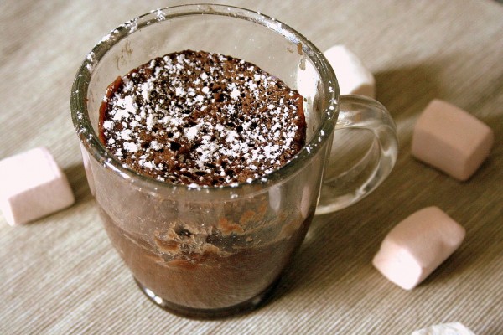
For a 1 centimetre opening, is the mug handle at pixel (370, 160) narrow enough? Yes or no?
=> No
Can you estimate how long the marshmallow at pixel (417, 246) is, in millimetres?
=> 30 millimetres, roughly.
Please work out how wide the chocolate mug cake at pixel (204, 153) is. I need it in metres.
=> About 0.065 metres.
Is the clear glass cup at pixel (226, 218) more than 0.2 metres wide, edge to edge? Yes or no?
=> No
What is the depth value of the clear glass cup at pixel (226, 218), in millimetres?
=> Estimated at 311 millimetres.
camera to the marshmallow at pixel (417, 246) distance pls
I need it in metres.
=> Close to 0.365 metres.
